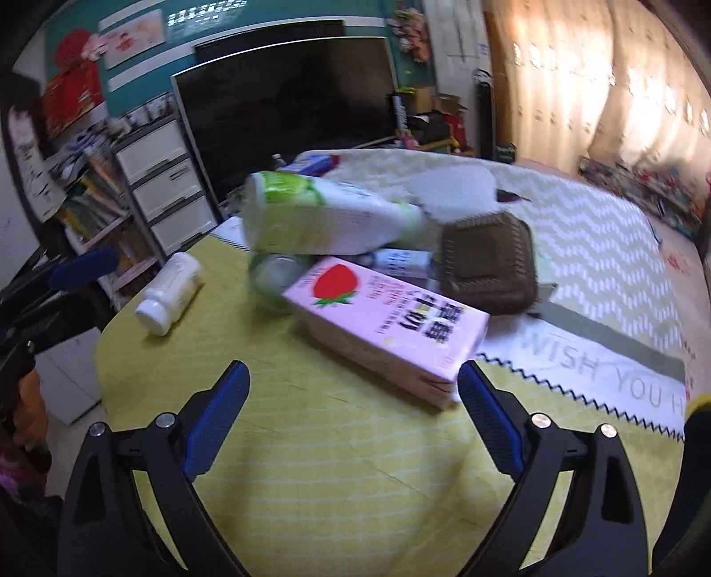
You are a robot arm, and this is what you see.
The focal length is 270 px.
[request] what is distance of the brown plastic clamshell box at (489, 266) to the camera
A: 4 inches B: 6 inches
[reply] B
[request] From the camera's point of view, is the pink strawberry milk carton at (391, 331) more than 10 inches away?
A: No B: Yes
[reply] A
[request] What's the distance to the small white bottle at (171, 286) from the camera position?
A: 15 inches B: 26 inches C: 9 inches
[reply] C
[request] Next, the distance between the small white bottle at (171, 286) and the pink strawberry milk carton at (391, 331).
A: 6 inches B: 9 inches
[reply] B
[request] Depth to the green-and-white bottle at (320, 220), please.
A: 7 inches B: 10 inches C: 5 inches
[reply] A
